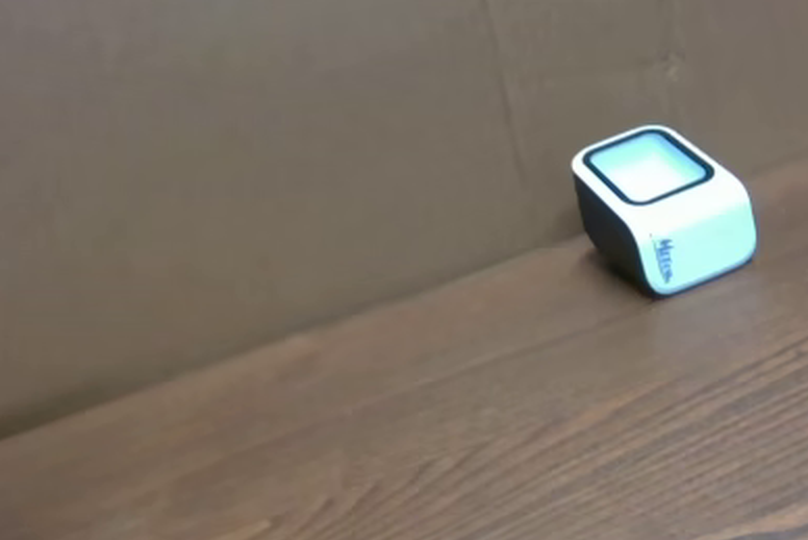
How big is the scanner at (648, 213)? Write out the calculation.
True span ≈ 11.3 cm
Opposite edges: (590, 238), (736, 176)
Span in pixels = √((736 − 590)² + (238 − 176)²) = 159 px
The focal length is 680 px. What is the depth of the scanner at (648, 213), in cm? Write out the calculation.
Distance = focal length × true span / span in pixels = 680 × 11.3 / 159 = 48.3 cm
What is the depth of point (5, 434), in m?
0.67
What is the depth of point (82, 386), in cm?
65.1
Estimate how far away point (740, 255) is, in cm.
48.8
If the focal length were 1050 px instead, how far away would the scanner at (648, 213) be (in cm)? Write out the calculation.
Distance = focal length × true span / span in pixels = 1050 × 11.3 / 159 = 74.6 cm
